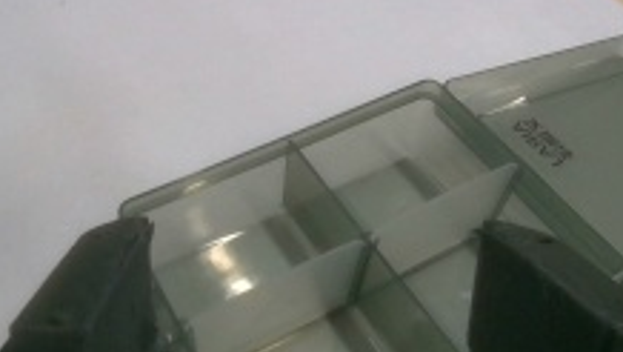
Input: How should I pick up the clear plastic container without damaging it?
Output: Grip it gently by its sturdy outer walls rather than pulling on the lid or the thin dividers.
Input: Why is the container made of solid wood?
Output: It isn't; it looks like see-through plastic.
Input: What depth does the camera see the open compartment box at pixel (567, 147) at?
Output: 0.277 metres
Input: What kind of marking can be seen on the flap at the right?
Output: A small dark symbol with lettering
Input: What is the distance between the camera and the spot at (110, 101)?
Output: 0.284 metres
